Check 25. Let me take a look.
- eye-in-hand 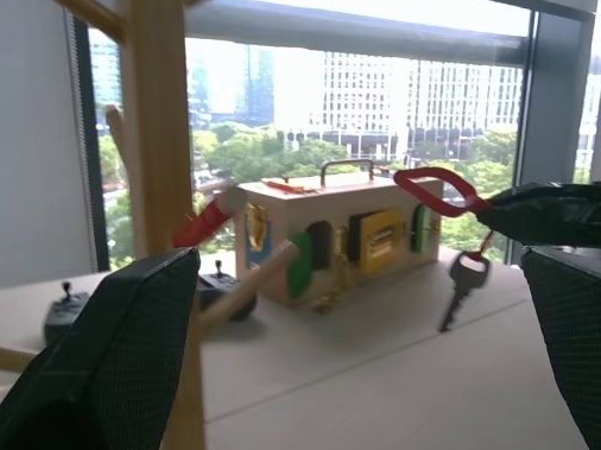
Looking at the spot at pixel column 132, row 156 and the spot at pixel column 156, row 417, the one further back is the spot at pixel column 132, row 156.
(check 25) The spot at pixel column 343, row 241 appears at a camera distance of 0.58 m.
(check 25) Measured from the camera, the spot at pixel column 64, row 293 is 0.56 m away.
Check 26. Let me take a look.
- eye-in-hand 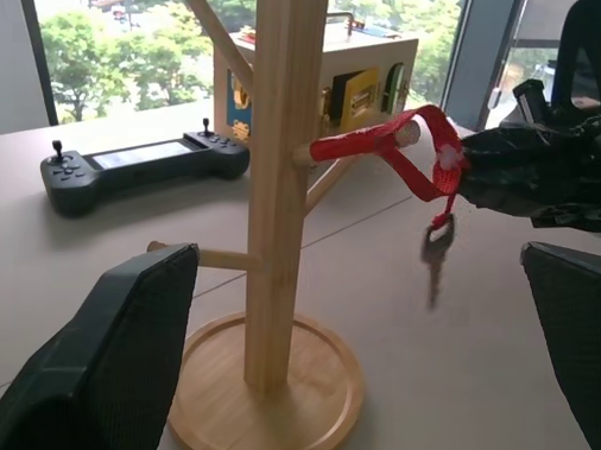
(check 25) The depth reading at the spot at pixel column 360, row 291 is 0.60 m.
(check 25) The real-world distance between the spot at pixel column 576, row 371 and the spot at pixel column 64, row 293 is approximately 0.58 m.
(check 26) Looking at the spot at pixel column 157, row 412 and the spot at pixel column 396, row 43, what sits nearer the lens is the spot at pixel column 157, row 412.
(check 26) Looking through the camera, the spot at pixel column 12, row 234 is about 0.41 m away.
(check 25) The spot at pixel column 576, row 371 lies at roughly 0.08 m from the camera.
